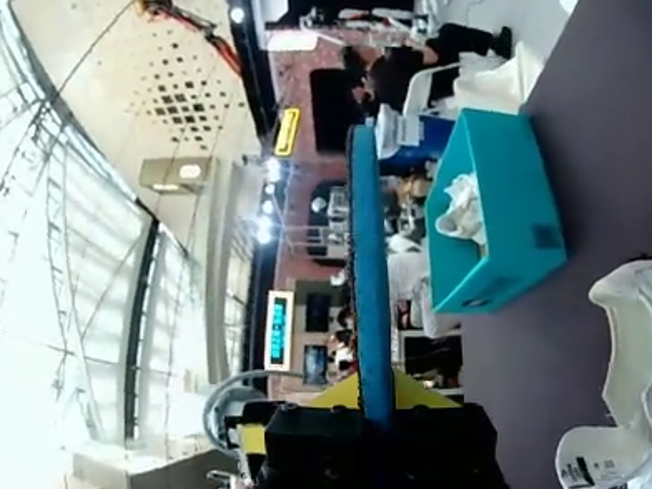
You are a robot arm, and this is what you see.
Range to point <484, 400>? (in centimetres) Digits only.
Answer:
74
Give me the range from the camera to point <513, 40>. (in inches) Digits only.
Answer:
77
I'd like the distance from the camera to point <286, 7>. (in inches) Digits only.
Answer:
206
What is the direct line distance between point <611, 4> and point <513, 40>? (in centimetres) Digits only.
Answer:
226
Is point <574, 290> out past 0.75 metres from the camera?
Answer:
No
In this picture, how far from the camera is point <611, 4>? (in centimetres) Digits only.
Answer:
26
